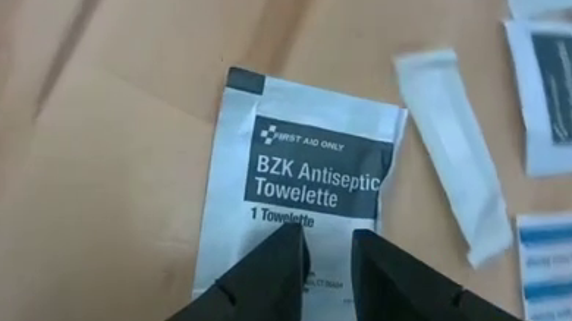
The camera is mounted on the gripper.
The striped strip @ (541,290) is located 7.5 centimeters from the end effector's fingertips.
